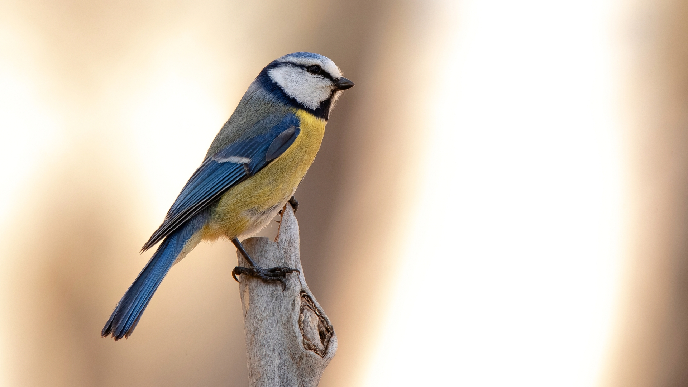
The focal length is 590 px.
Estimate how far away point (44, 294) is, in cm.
26.3
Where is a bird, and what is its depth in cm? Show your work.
Pixel: (243, 175)
Edges: (118, 339), (330, 60)
Apparent span = √((330 − 118)² + (339 − 60)²) = 350 px
Actual span ≈ 11.3 cm
Depth = focal length × actual span ÷ apparent span = 590 × 11.3 ÷ 350 = 19.0 cm
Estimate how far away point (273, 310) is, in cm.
16.9
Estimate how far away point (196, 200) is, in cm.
18.2
